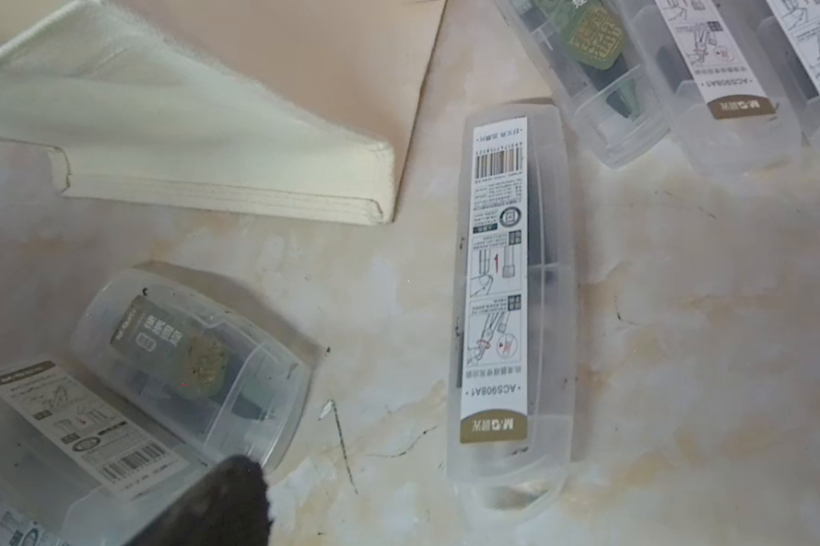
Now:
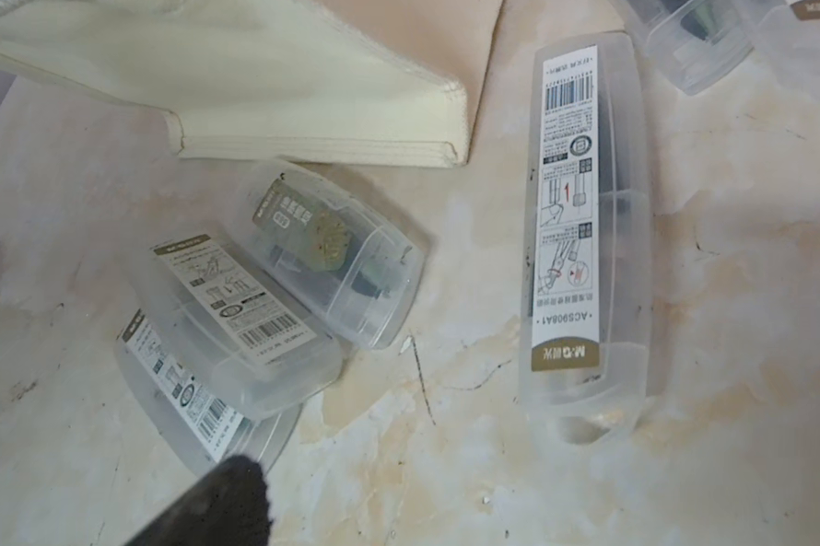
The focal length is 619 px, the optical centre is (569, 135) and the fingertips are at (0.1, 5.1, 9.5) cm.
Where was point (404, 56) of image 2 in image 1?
[333, 122]
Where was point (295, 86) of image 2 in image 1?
[208, 134]
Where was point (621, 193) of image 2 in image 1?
[549, 266]
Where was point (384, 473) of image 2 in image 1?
[302, 545]
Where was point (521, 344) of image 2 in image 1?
[449, 412]
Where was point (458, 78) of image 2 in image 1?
[386, 138]
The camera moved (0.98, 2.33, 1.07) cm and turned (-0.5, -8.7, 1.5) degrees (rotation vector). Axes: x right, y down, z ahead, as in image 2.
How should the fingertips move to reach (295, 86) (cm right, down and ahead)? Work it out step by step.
Match in image 1: (208, 134)
Lens distortion: small
Without the rotation = (208, 134) rotated by (0.5, 8.7, -1.5) degrees = (325, 136)
Parallax in y = 136 - 86 = 50 px
Pixels from centre = 136 - 135 = 1 px
Depth = (focal length * move down - pixels from centre * move ahead) / parallax = (619 * 2.33 - 1 * 1.07) / 50 = (1442.27 - 1.07) / 50 = 1441.2 / 50 = 28.8 cm
Right of the camera ~ -12.7 cm
Down from the camera ~ -2.1 cm
From the fingertips = (right, down, depth) - fingertips = (-12.7, -2.1, 28.8) - (0.1, 5.1, 9.5) = (-12.8, -7.2, 19.3) cm
Between the fingers? no
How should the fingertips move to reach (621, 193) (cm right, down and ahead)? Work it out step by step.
Match in image 1: (549, 266)
Lens distortion: small, but non-square pixels can throw off triangulation
Depth ~ 21.2 cm
Right of the camera = (x - centre x) * depth / focal length = (621 - 569) * 21.2 / 619 = 1.8 cm
Down from the camera = (y - centre y) * depth / focal length = (193 - 135) * 21.2 / 619 = 2.0 cm
From the fingertips = (right, down, depth) - fingertips = (1.8, 2.0, 21.2) - (0.1, 5.1, 9.5) = (1.7, -3.1, 11.7) cm
Between the fingers? no
